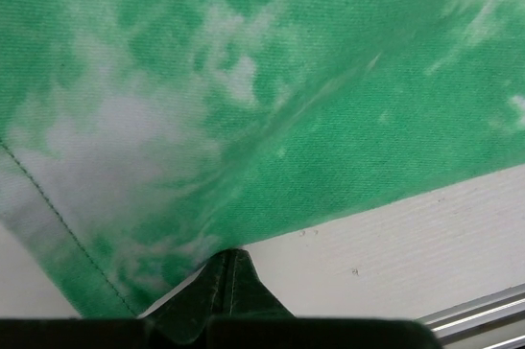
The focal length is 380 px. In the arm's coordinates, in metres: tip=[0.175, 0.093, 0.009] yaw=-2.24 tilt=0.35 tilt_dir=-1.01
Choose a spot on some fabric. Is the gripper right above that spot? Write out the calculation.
Fabric: pixel (234, 98)
Spot straight below the gripper: (231, 258)
Offset right in the image ≈ 0.001 m
Offset up in the image ≈ 0.067 m
Image right, in the arm's axes = (cos(yaw), sin(yaw)) = (cos(-2.24), sin(-2.24)) = (-0.620, -0.784)
Image up, in the arm's axes = (-sin(yaw), cos(yaw)) = (0.784, -0.620)
Move = offset right · image right + offset up · image up = 0.001 · (-0.620, -0.784) + 0.067 · (0.784, -0.620) = (0.052, -0.042) m
New position = tip + move = (0.175, 0.093) + (0.052, -0.042) = (0.227, 0.051) m
Length of the move = √(0.052² + (-0.042)²) = 0.067 m
Lined up (within 0.02 m)? 0.067 ≥ 0.02, so no
